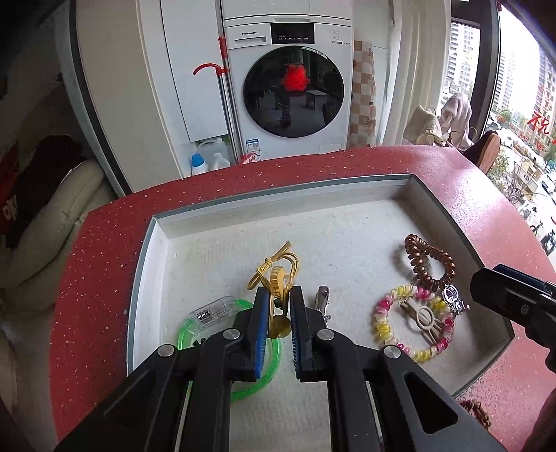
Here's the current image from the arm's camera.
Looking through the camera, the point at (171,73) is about 667 millimetres away.
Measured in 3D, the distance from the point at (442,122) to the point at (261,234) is 801 millimetres.
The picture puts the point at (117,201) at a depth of 274 millimetres.
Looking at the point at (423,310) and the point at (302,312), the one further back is the point at (423,310).
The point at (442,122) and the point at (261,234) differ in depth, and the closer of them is the point at (261,234).
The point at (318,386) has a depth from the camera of 118 millimetres.
